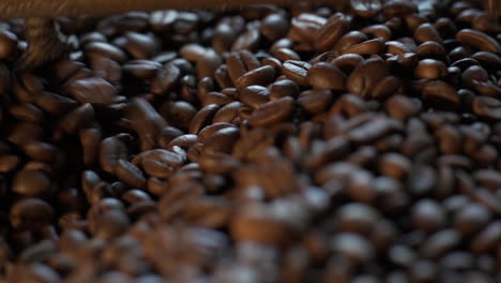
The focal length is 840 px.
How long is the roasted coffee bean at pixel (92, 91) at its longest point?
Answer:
0.011 m.
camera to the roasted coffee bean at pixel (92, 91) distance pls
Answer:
0.195 m.
